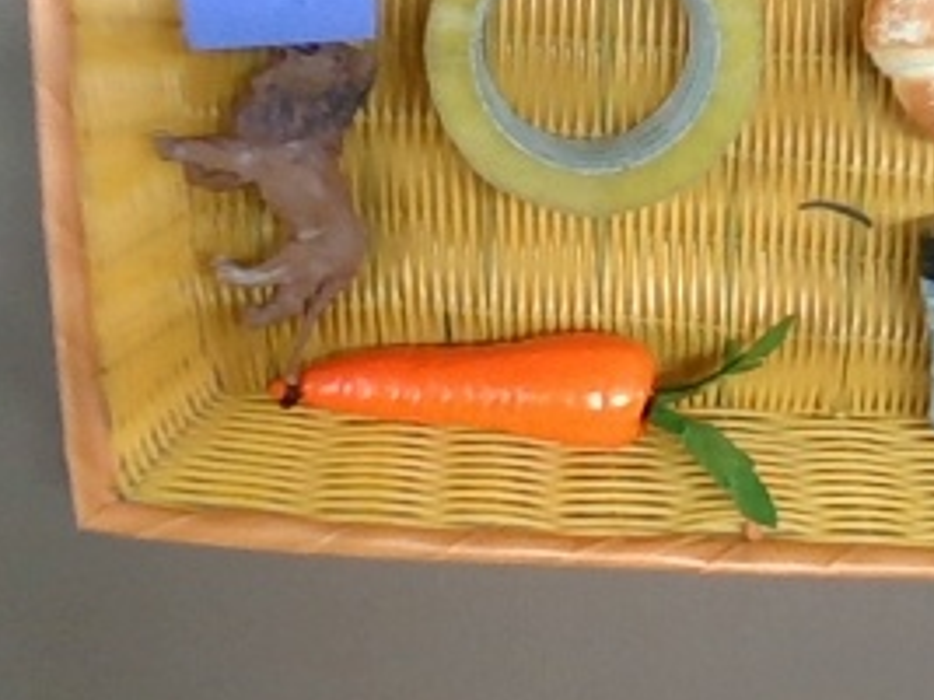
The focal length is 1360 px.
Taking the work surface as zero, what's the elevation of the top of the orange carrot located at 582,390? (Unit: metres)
It reaches 0.035 m.

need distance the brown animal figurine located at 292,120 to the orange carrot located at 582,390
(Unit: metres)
0.141 m or so.

